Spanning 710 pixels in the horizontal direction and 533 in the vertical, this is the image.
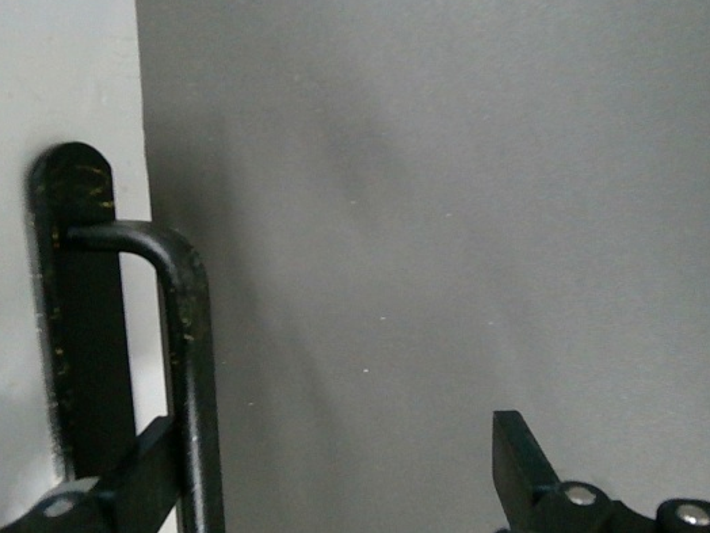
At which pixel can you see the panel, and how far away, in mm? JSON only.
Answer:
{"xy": [21, 189], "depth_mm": 135}

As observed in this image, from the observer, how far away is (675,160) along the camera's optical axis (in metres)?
0.250

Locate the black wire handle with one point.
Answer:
(190, 364)

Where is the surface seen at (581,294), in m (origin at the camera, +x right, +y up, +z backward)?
(0.119, -0.015, -0.270)

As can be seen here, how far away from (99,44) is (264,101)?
126mm

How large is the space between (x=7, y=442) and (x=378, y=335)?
18.9cm

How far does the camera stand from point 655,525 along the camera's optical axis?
10.1cm

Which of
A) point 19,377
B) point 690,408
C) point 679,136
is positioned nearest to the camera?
point 19,377

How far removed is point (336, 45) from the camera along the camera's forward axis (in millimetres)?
269

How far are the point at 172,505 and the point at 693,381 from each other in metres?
0.258

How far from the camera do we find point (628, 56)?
0.245 meters

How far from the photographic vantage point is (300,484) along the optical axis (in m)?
0.320

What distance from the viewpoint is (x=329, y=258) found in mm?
291

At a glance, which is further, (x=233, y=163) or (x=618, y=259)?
(x=233, y=163)

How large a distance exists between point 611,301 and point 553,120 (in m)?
0.099

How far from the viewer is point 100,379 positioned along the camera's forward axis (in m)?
0.154

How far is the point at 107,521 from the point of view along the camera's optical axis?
0.113m

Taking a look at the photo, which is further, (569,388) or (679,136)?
(569,388)

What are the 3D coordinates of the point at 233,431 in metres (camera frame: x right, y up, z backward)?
(-0.072, -0.099, -0.321)
